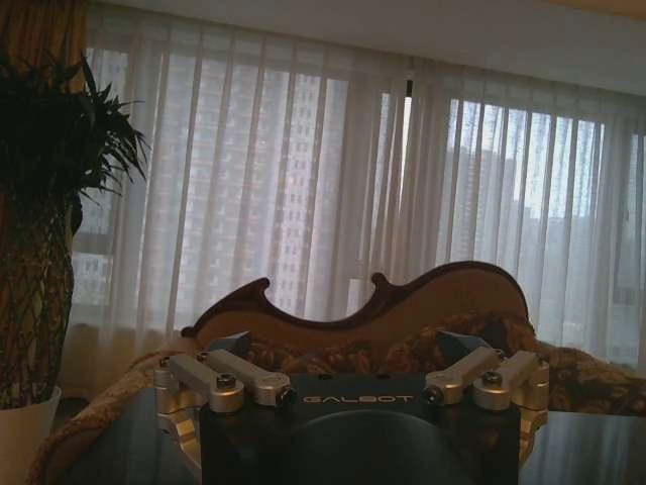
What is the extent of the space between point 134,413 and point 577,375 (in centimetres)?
157.5

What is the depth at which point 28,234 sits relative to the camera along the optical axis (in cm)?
155.9

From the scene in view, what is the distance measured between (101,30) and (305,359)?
2.29m

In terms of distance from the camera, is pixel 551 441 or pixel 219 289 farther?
pixel 219 289

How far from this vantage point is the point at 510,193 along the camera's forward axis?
8.838 ft

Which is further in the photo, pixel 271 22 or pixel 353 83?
pixel 353 83

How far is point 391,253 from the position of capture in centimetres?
257.5

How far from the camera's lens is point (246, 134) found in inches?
95.97

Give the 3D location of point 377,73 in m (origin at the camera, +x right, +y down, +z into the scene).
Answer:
(0.334, -1.122, 2.564)

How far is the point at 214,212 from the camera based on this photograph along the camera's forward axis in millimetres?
2408

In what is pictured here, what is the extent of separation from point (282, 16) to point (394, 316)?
1.68m

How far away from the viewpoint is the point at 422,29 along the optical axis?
2064 millimetres

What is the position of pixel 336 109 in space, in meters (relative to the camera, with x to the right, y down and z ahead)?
(0.070, -0.868, 2.518)

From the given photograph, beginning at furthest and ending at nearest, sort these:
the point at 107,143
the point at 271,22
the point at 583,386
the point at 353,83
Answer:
the point at 353,83, the point at 271,22, the point at 107,143, the point at 583,386

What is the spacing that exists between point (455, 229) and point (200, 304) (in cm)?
171.3

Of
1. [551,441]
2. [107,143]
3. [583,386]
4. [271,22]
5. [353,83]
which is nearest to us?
[551,441]

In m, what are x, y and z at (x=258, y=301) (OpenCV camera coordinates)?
(-0.314, 0.262, 1.859)

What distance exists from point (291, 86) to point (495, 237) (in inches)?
65.94

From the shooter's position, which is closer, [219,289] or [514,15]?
[514,15]

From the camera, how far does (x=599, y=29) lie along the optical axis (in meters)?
1.88

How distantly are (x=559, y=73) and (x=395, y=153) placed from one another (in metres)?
1.08

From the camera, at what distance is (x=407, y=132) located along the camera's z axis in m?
2.61

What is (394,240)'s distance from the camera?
8.458 ft
